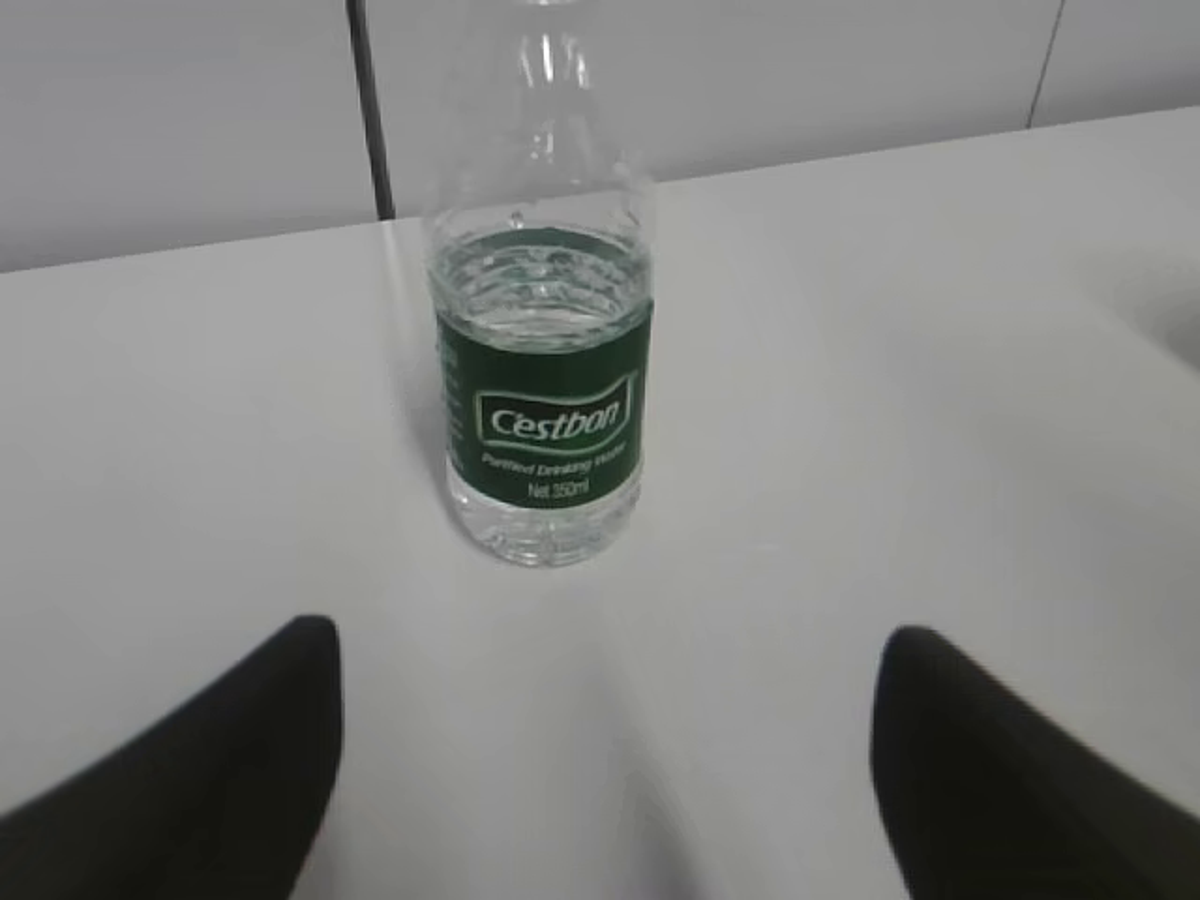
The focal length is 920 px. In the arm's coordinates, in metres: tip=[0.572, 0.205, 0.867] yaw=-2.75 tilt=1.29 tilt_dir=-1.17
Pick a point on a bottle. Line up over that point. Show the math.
Bottle: at (544, 375)
Going straight down, the gripper lands: below the image
Gap right in the image ≈ -0.017 m
Gap up in the image ≈ 0.106 m
Image right, in the arm's axes = (cos(yaw), sin(yaw)) = (cos(-2.75), sin(-2.75)) = (-0.924, -0.382)
Image up, in the arm's axes = (-sin(yaw), cos(yaw)) = (0.382, -0.924)
Move = gap right * image right + gap up * image up = -0.017 * (-0.924, -0.382) + 0.106 * (0.382, -0.924) = (0.056, -0.091) m
Target = tip + move = (0.572, 0.205) + (0.056, -0.091) = (0.628, 0.114) m
Length of the move = sqrt(0.056^2 + (-0.091)^2) = 0.107 m
Already lined up (within 0.02 m)? 0.107 >= 0.02, so no
